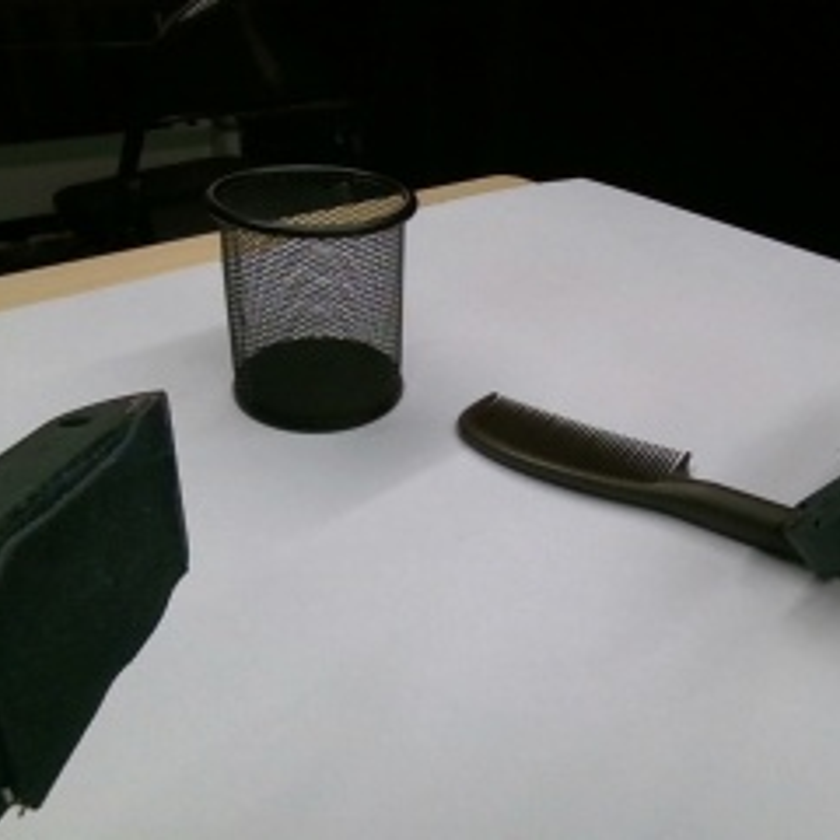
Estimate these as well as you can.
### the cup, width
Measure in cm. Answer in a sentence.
The physical width of the cup comes out to 7.5 centimeters.

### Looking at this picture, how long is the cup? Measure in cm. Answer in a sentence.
Along its longest axis, the cup measures 12.4 centimeters.

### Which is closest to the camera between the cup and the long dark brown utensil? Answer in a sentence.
Looking at the cup and the long dark brown utensil, the camera sits closer to the cup.

